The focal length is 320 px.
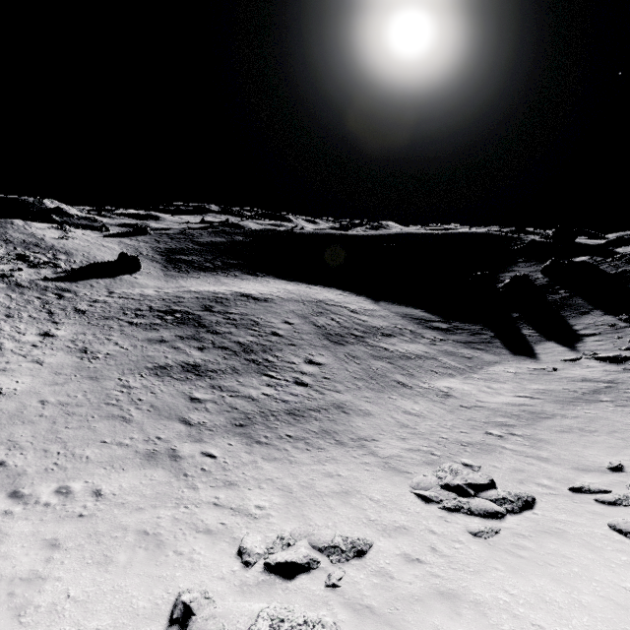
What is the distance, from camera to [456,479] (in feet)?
36.7

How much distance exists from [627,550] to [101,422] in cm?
1849

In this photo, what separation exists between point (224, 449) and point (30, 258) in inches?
1612

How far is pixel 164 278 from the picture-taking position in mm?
45406

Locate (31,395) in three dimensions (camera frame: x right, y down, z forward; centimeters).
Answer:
(-1418, 401, 1573)

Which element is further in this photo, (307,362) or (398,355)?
(398,355)

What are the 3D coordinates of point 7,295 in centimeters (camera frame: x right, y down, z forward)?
(-2844, -177, 2912)

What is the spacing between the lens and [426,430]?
613 inches

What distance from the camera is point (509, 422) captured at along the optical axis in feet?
51.7

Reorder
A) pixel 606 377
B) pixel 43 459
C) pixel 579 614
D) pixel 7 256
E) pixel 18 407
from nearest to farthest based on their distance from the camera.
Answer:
pixel 579 614 → pixel 43 459 → pixel 18 407 → pixel 606 377 → pixel 7 256

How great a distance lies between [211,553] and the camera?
8094mm

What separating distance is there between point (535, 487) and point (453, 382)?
10.6 m

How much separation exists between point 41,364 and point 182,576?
1789 centimetres

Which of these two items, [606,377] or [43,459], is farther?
[606,377]

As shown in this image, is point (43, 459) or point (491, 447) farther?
point (491, 447)

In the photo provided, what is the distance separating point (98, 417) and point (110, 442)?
7.48 ft

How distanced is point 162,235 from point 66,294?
130 feet

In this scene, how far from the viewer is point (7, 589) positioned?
6.72 metres

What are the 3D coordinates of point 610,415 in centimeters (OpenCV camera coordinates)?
(1415, 483, 1507)

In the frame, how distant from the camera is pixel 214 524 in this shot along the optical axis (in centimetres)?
916

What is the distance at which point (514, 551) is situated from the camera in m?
8.07

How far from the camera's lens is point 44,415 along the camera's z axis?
14227 millimetres

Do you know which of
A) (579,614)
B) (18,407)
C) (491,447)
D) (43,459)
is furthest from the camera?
(18,407)
